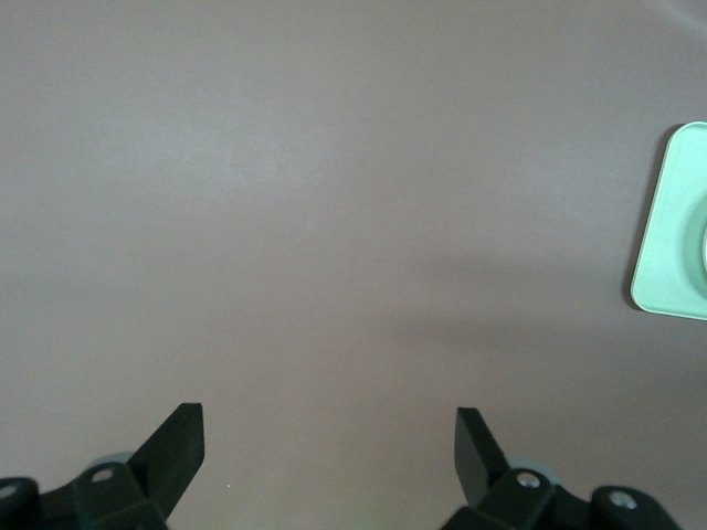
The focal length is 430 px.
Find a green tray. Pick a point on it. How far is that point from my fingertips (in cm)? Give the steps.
Where the fingertips would meet: pixel (330, 431), depth ≈ 16.4 cm
Green tray: pixel (668, 286), depth ≈ 61.2 cm
Ahead = object depth - fingertip depth = 61.2 - 16.4 = 44.8 cm
Right of the fingertips ≈ 46.1 cm
Down from the fingertips ≈ -3.8 cm
Straight-line distance = √(ahead² + right² + down²) = √(44.8² + 46.1² + (-3.8)²) = 64.4 cm
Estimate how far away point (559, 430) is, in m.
0.651
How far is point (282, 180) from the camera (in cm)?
60.1
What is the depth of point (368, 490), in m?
0.670
